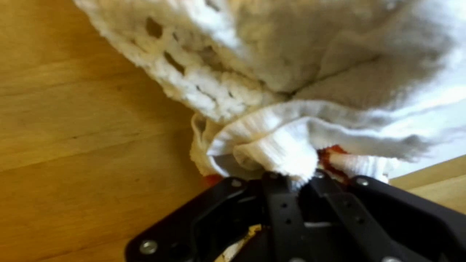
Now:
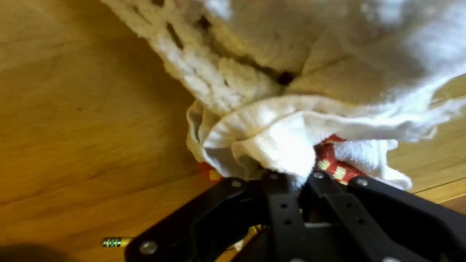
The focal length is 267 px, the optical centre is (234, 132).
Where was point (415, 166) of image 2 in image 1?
hidden
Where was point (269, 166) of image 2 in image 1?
moved
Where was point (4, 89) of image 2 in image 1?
[85, 164]
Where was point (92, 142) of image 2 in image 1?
[139, 206]
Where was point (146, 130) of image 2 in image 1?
[184, 198]
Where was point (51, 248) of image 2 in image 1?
out of view
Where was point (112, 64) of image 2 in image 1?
[169, 148]
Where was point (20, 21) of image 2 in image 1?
[112, 119]
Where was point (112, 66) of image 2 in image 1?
[169, 149]
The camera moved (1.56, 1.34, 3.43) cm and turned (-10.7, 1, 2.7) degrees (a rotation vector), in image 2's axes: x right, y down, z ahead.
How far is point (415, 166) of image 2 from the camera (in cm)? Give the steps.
Same point in image 1: hidden, so can't triangulate
Depth ≈ 26.8 cm
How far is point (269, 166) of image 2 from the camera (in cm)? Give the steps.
Same point in image 1: it moved, so can't triangulate
Depth ≈ 12.8 cm
